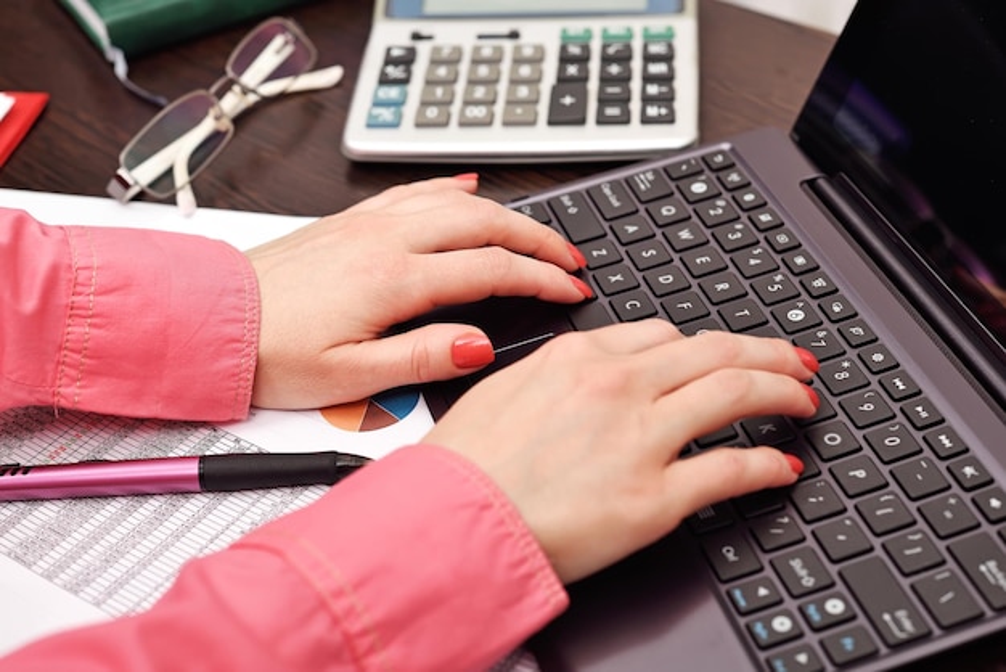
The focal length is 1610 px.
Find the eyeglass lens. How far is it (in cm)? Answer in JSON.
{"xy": [179, 140], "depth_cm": 73.6}
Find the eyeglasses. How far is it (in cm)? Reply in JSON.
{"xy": [216, 113], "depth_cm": 75.0}
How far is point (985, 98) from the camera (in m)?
0.594
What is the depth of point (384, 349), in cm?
61.8
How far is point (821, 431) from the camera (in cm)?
57.9
